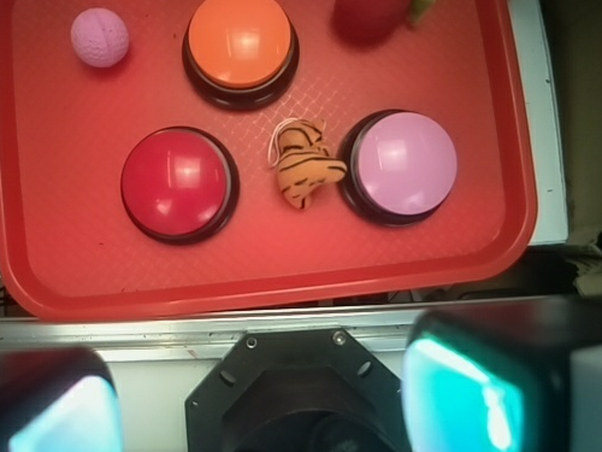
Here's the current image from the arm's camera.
- What distance is the pink button seen at (x=401, y=165) from the camera at? Answer in meters.
- 0.288 metres
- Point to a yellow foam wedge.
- I can't find the yellow foam wedge in this picture.
- Find a tiger plush and give the pixel.
- (x=304, y=165)
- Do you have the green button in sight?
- No
- Distance of pixel (x=89, y=274) relative to pixel (x=149, y=270)? Answer in meters.
- 0.047 metres
- between pixel (x=555, y=11) and the orange button seen at (x=242, y=41) which is further from camera
- Pixel (x=555, y=11)
- Where in the image do you see a red tray, and how far from the camera (in meters)?
- (x=45, y=285), 0.289 metres
